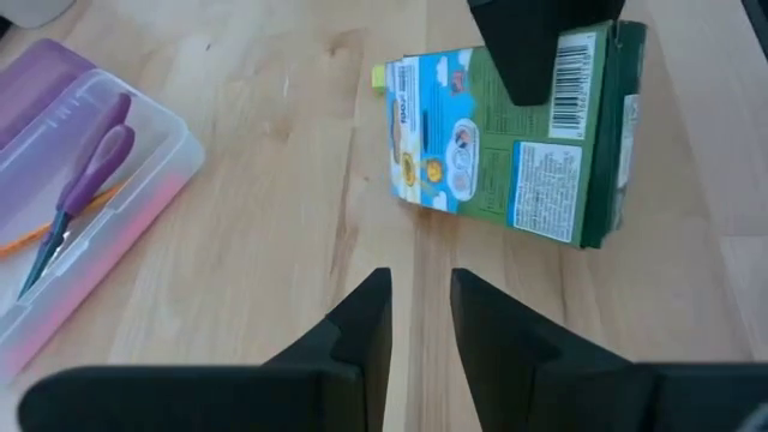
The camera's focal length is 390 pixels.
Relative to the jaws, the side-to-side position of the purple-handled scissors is 21 cm left.
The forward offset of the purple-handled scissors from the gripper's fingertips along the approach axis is 18 cm.
